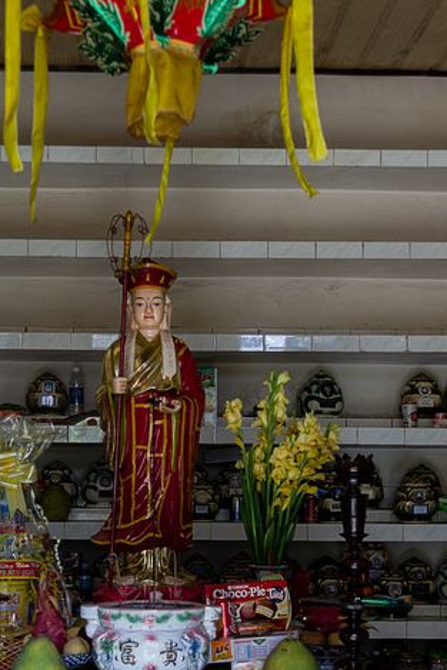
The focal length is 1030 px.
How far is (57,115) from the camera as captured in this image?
170 inches

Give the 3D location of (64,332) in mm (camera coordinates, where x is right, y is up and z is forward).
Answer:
(-616, 11, 4008)

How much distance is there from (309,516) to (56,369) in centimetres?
118

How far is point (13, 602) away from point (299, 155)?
7.56 ft

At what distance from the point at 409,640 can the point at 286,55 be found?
2.49m

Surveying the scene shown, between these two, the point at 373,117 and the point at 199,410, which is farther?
the point at 373,117

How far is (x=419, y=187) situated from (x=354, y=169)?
414 millimetres

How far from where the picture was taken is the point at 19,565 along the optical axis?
7.89 ft

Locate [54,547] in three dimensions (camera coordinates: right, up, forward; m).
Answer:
(-0.43, -0.54, 2.59)

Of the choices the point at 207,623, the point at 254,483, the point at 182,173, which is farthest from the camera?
the point at 182,173

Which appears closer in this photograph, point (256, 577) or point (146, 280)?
point (256, 577)

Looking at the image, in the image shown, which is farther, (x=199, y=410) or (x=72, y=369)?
(x=72, y=369)

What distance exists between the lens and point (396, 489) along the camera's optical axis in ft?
13.7

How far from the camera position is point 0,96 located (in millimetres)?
4305

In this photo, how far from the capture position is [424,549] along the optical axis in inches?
164

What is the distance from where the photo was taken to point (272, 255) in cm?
390

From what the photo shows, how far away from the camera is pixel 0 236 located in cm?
422

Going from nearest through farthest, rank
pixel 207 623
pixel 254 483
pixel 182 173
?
pixel 207 623, pixel 254 483, pixel 182 173

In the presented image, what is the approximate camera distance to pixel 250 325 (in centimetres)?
428

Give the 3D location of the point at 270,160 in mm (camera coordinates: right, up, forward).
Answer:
(165, 625, 3877)

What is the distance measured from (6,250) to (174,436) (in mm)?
1249

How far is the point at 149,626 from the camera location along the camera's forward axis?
6.75ft

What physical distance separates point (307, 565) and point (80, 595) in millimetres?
1133
